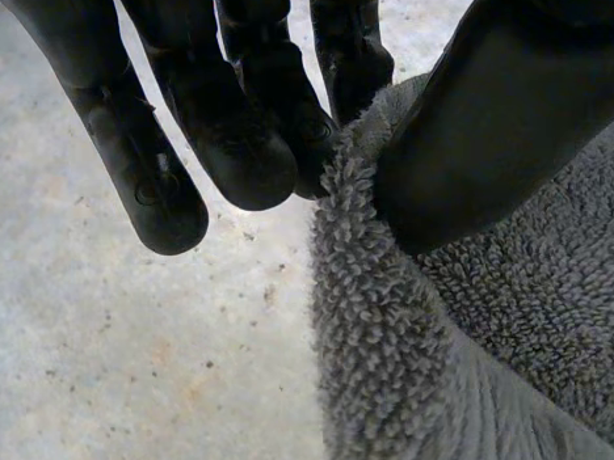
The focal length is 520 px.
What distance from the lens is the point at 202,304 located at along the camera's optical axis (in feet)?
1.957

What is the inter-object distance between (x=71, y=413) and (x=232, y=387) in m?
0.176

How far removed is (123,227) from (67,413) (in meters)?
0.229

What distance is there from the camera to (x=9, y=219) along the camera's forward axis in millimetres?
684

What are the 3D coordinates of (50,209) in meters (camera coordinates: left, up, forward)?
(0.337, 0.027, 0.686)

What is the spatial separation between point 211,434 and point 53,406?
0.182 metres

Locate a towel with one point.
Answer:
[520, 372]

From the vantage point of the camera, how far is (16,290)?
633 millimetres

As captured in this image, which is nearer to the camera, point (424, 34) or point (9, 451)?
point (9, 451)

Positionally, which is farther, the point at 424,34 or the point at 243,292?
the point at 424,34

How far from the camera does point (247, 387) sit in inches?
21.49

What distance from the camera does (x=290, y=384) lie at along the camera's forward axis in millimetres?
542

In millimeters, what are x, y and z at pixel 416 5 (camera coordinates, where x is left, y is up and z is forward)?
(-182, 371, 856)

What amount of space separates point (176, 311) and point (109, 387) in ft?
0.352

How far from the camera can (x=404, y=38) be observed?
83.9 cm

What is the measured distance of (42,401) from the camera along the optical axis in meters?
0.562

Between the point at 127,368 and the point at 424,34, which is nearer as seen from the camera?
the point at 127,368

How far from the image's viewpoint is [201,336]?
578mm
